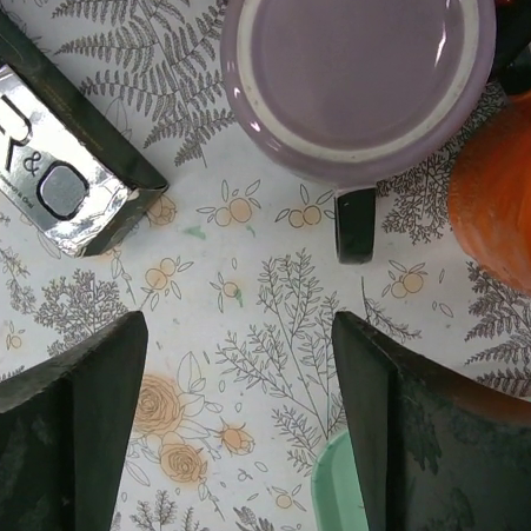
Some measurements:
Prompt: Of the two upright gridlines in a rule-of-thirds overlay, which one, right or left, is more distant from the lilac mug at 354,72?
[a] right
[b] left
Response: b

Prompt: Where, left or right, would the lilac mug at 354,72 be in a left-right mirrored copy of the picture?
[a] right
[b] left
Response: b

